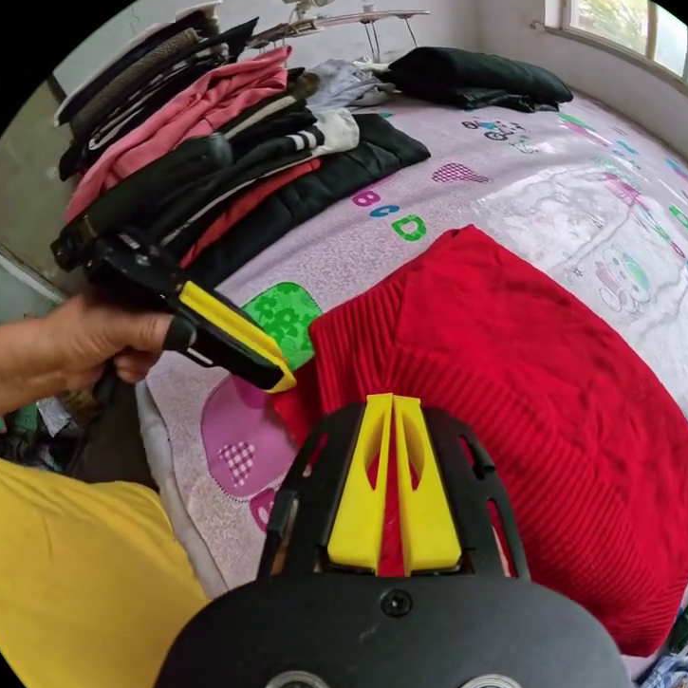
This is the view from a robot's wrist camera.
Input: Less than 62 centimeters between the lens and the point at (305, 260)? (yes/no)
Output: Yes
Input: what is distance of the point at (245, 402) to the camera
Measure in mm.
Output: 295 millimeters
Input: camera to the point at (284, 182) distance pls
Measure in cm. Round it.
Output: 42 centimeters
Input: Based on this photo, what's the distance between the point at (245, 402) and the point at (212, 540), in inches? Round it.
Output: 7 inches
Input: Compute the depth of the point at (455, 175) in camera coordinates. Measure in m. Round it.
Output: 0.42 meters
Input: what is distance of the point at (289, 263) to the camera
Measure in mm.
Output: 365 millimeters
